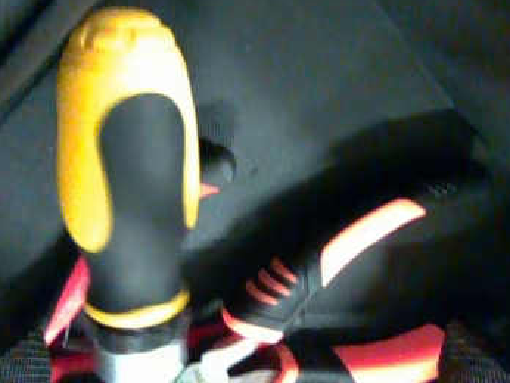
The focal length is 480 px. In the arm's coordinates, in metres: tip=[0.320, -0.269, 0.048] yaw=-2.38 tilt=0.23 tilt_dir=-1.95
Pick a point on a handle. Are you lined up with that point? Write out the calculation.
Handle: at (379, 369)
Spot straight below the gripper: (206, 226)
Offset right in the picture ~ 0.052 m
Offset up in the picture ~ -0.045 m
Picture right, in the arm's axes = (cos(yaw), sin(yaw)) = (cos(-2.38), sin(-2.38)) = (-0.724, -0.690)
Picture up, in the arm's axes = (-sin(yaw), cos(yaw)) = (0.690, -0.724)
Move = offset right * picture right + offset up * picture up = 0.052 * (-0.724, -0.690) + (-0.045) * (0.690, -0.724) = (-0.069, -0.003) m
New position = tip + move = (0.320, -0.269) + (-0.069, -0.003) = (0.251, -0.272) m
Length of the move = sqrt((-0.069)**2 + (-0.003)**2) = 0.069 m
Lined up (within 0.02 m)? 0.069 >= 0.02, so no
